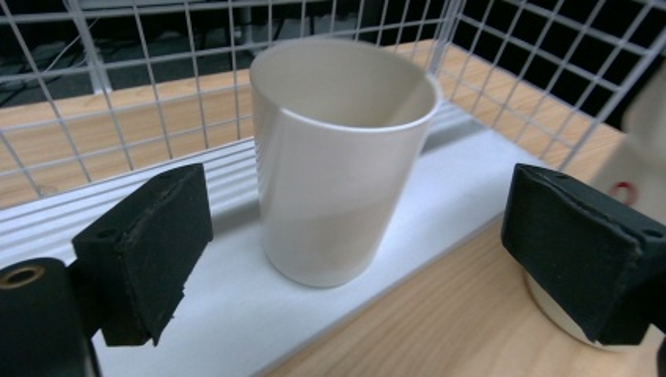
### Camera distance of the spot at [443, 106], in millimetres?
~339 mm

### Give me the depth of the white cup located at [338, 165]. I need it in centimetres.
~11.1 cm

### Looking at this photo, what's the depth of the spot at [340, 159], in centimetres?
~10.9 cm

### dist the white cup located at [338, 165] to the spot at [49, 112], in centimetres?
~28.9 cm

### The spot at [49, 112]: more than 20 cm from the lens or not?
yes

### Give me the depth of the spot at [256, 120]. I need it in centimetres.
~12.1 cm

